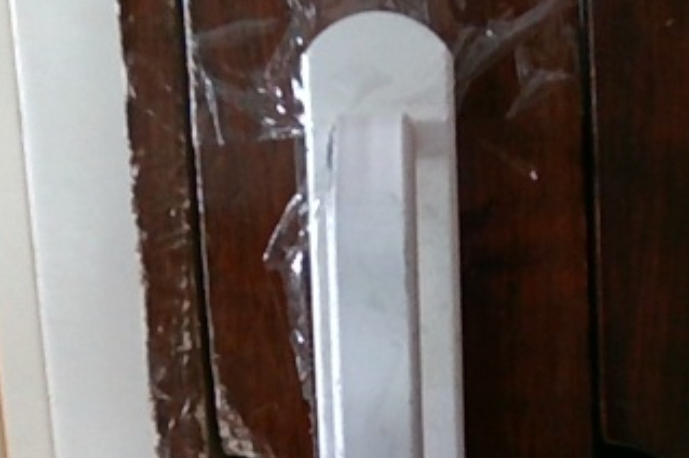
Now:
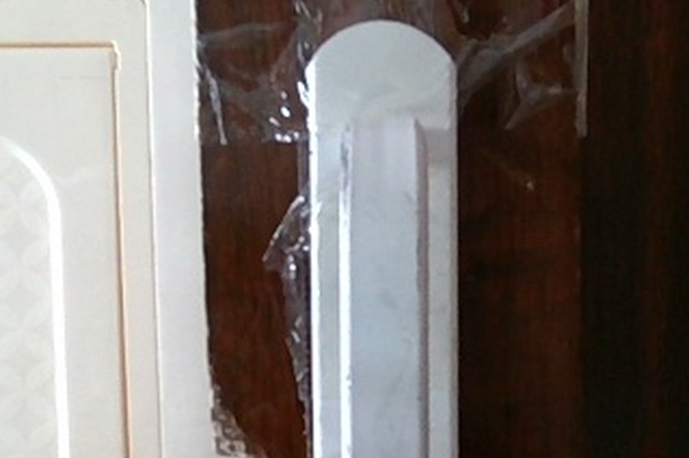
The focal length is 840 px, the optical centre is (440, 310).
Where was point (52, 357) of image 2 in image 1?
out of view
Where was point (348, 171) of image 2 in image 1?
moved
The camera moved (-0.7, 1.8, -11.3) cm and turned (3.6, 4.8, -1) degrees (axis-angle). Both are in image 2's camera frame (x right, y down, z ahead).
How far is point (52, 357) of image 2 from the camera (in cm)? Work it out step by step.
In image 1: out of view, so can't triangulate
Estimated depth ≈ 29.8 cm
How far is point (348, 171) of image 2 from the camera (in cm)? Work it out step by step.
In image 1: it moved, so can't triangulate
Estimated depth ≈ 13.5 cm
